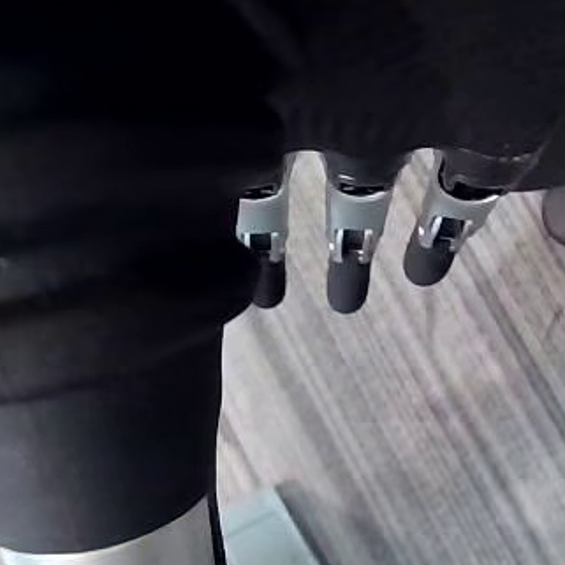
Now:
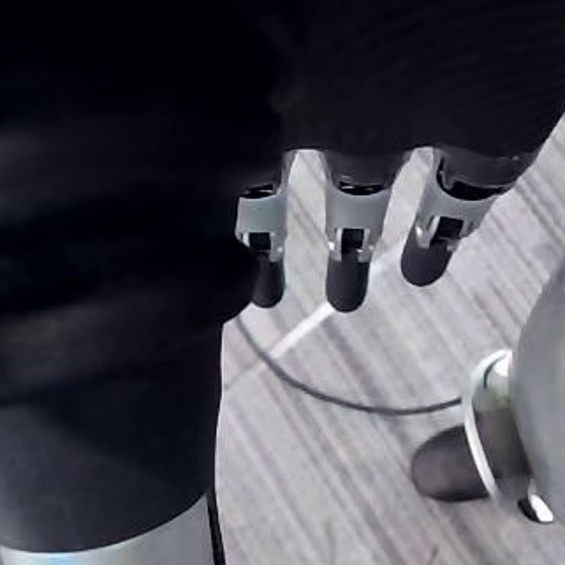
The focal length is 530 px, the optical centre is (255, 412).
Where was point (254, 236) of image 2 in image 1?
on the gripper
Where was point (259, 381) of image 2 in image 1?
hidden
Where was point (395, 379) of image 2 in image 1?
hidden
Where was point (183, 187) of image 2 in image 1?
on the gripper
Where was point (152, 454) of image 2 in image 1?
on the gripper
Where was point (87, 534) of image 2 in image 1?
on the gripper
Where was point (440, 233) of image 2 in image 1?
on the gripper
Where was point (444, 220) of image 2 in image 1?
on the gripper
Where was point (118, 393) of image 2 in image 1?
on the gripper
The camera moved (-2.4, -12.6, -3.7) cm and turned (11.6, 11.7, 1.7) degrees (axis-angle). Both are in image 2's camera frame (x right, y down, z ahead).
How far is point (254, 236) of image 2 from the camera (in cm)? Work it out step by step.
Same point in image 1: it moves with the camera, so can't triangulate
Estimated depth ≈ 14.2 cm
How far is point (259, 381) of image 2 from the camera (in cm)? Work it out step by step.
Same point in image 1: hidden, so can't triangulate
Estimated depth ≈ 59.1 cm
